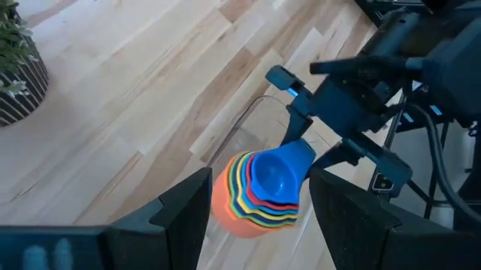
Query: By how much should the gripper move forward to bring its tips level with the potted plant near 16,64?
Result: Approx. 0.101 meters.
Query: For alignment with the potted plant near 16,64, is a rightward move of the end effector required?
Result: no
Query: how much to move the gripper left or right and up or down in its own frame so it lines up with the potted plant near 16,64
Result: Left by 0.189 meters, up by 0.045 meters.
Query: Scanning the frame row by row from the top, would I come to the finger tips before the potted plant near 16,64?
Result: No.
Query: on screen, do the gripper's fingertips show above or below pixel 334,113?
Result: Below.
